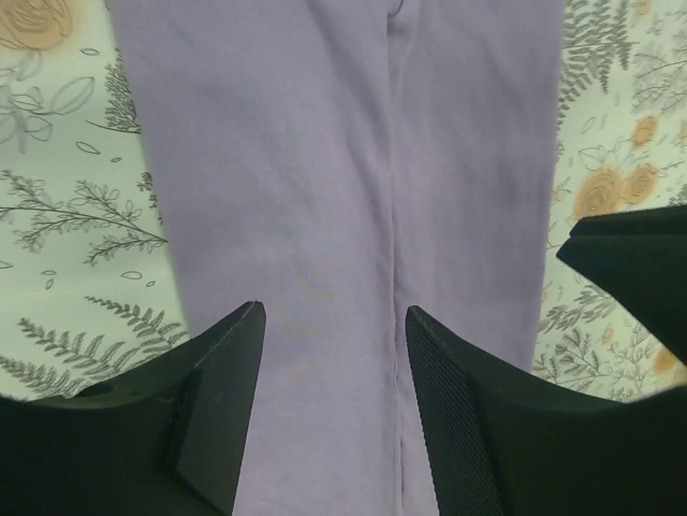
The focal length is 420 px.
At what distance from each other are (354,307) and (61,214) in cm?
15.5

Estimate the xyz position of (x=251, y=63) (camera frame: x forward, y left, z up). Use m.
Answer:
(0.177, 0.035, 0.084)

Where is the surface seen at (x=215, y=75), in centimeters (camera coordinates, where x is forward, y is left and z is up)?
(17.4, 5.0, 7.7)

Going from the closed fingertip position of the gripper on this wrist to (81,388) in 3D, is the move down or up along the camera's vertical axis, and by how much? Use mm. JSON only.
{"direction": "down", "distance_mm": 45}

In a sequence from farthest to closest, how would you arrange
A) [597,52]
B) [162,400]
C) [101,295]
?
[597,52] > [101,295] > [162,400]

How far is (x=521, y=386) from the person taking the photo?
0.250ft

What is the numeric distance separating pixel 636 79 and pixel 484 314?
0.18m

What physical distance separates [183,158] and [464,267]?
177 mm

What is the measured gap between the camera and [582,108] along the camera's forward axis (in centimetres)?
26.1

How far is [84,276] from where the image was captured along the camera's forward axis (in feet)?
0.63

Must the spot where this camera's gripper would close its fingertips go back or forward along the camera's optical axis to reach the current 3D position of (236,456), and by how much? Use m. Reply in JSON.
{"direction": "back", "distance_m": 0.035}

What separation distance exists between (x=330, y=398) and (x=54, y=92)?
21.4 centimetres

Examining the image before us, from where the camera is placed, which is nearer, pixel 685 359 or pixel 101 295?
pixel 685 359

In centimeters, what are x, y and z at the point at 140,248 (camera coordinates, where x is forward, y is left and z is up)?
(19.5, 9.1, 0.6)

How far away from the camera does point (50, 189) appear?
0.17 metres

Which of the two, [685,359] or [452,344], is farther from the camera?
[685,359]

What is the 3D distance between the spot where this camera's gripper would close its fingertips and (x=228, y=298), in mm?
87

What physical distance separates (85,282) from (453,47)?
211 mm

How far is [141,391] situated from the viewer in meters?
0.07

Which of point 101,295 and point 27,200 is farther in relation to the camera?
point 101,295

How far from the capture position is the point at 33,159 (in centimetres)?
16.9

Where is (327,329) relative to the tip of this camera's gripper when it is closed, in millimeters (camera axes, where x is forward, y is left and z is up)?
(99, 3, -22)

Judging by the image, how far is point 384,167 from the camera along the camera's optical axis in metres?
0.22

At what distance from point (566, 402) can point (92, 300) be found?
0.20 metres

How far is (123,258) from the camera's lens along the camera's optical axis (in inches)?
7.65

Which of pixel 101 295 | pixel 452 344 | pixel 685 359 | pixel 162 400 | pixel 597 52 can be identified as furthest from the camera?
pixel 597 52

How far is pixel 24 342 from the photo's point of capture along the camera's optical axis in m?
0.19
